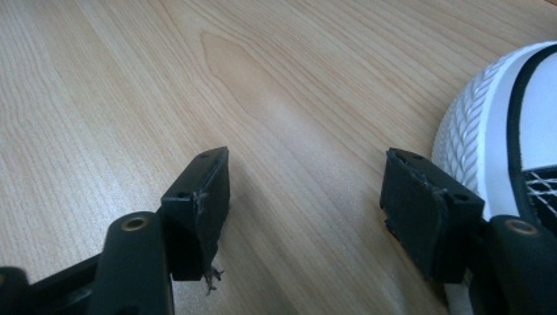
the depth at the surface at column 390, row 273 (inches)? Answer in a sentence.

The camera's distance to the surface at column 390, row 273 comes out to 3.8 in.

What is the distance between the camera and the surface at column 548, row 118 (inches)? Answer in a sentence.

The camera's distance to the surface at column 548, row 118 comes out to 3.0 in.

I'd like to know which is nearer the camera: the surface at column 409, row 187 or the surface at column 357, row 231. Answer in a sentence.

For the surface at column 409, row 187 versus the surface at column 357, row 231, closer to the camera is the surface at column 409, row 187.

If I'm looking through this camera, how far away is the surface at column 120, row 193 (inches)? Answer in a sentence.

Relative to the camera, the surface at column 120, row 193 sits at a depth of 4.4 in.

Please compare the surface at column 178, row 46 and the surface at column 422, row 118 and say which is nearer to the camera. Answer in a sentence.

Of the surface at column 178, row 46 and the surface at column 422, row 118, the lower depth value goes to the surface at column 422, row 118.

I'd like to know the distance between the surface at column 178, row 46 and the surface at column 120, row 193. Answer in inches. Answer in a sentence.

In the real scene, the surface at column 178, row 46 and the surface at column 120, row 193 are separated by 3.3 in, point to point.

